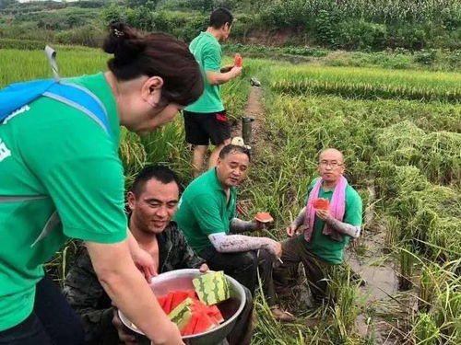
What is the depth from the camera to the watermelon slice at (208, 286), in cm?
194.1
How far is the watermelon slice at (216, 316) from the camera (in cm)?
189.5
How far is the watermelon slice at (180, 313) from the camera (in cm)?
177.4
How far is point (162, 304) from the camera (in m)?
1.927
